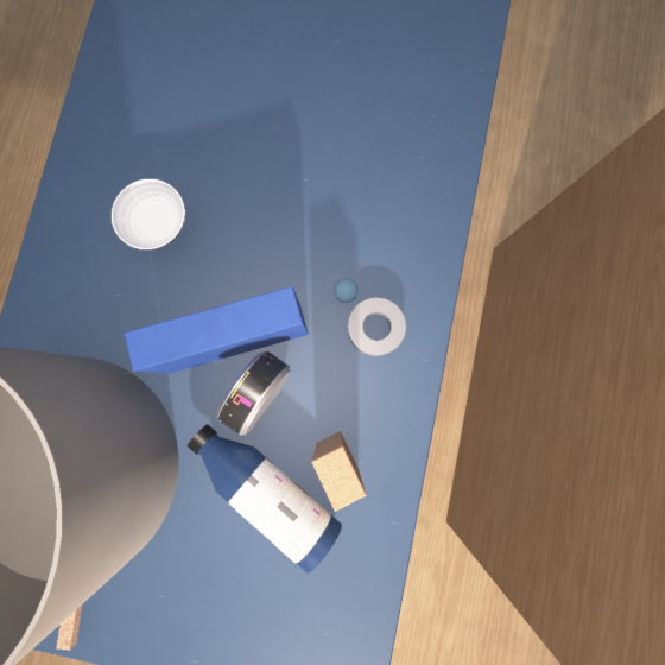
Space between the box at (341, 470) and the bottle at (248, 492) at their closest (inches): 1.0in
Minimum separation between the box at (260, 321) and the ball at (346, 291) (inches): 1.6in
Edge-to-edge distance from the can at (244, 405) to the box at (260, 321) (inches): 0.4in
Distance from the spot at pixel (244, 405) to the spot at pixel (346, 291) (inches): 6.5in
